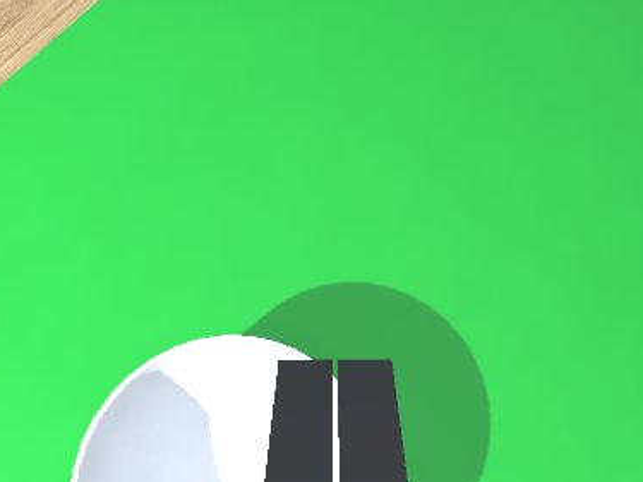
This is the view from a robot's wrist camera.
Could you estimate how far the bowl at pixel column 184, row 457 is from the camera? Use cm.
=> 38.6 cm
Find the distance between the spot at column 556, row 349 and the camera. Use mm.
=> 422 mm
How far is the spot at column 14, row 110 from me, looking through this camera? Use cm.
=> 47.3 cm
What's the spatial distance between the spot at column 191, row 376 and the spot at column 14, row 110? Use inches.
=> 9.6 in
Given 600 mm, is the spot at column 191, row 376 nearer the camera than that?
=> Yes
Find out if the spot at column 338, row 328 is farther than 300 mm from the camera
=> Yes
